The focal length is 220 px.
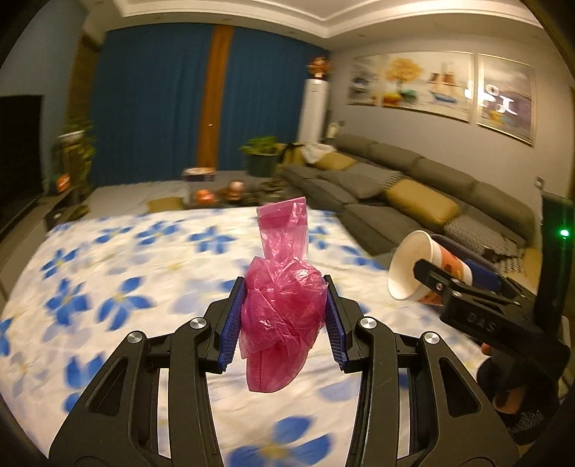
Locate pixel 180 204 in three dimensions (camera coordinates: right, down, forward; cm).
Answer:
(-86.7, -20.4, 168.1)

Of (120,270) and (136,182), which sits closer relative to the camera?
(120,270)

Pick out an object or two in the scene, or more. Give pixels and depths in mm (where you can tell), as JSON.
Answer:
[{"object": "cup", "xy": [404, 272], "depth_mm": 181}, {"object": "crumpled pink plastic bag", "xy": [282, 316], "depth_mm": 91}, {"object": "low table", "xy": [224, 177]}]

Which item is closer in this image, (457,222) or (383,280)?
(383,280)

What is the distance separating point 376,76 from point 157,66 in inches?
113.76

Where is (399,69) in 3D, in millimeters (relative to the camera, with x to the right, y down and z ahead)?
(1341, -1866, 1787)

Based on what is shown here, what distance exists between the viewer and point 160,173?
8.741 ft

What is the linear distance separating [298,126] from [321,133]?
1.276 feet

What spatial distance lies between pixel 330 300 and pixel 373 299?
0.28 m

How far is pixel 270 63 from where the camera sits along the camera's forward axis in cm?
255.9

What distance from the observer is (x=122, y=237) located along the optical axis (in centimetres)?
37.4

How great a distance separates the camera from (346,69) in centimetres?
257.0

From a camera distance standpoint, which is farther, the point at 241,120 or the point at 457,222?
the point at 241,120

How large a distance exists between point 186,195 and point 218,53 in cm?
205.7

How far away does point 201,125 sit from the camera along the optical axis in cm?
263.5

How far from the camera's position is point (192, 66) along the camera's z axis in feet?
7.08

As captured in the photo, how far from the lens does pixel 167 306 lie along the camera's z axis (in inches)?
10.14

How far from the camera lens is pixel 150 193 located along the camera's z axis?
226.9 cm
